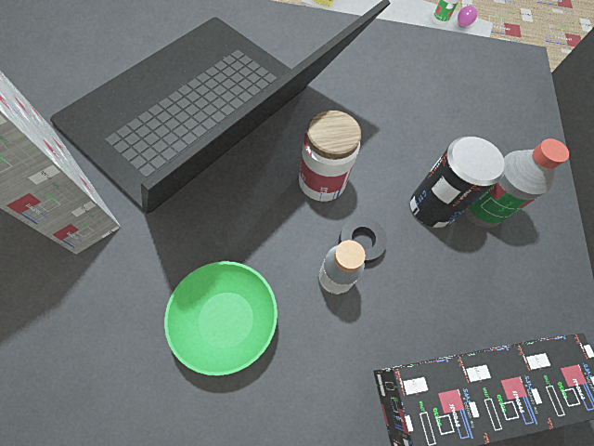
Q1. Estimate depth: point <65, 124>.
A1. About 491 mm

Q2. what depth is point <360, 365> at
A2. About 392 mm

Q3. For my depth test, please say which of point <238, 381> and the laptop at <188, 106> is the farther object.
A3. The laptop at <188, 106>

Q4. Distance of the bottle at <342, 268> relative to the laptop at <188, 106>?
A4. About 356 mm

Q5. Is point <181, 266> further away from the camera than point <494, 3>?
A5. No

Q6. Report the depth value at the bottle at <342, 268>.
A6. About 342 mm

